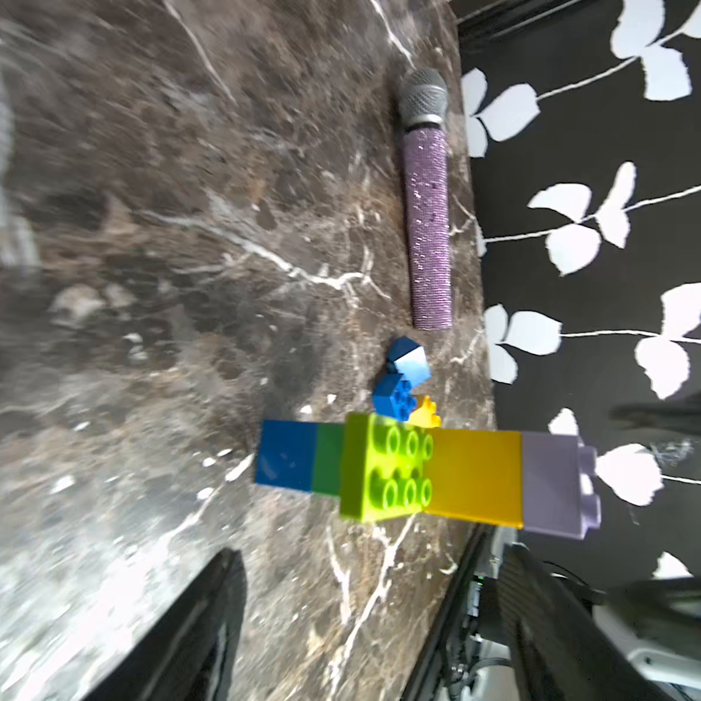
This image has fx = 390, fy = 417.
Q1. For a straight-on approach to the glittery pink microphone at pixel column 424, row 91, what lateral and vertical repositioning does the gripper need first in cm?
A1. Move 5.6 centimetres to the right and 11.7 centimetres up.

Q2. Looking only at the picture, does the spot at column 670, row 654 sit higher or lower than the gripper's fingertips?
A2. The spot at column 670, row 654 is lower in the picture.

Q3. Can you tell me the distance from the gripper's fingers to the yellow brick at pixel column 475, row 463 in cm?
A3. My estimate: 7.1 centimetres.

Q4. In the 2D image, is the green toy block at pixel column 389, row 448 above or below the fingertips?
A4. The green toy block at pixel column 389, row 448 appears above the fingertips in the 2D image.

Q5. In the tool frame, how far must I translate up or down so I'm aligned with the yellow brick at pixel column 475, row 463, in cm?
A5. The gripper's vertical error to the yellow brick at pixel column 475, row 463, expressed in its own frame, is 2.1 centimetres down.

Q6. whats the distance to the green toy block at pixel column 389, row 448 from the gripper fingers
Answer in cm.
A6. The fingertips are 4.3 centimetres from the green toy block at pixel column 389, row 448.

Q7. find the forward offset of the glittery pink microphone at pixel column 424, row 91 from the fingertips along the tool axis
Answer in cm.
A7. 37.1 centimetres or so.

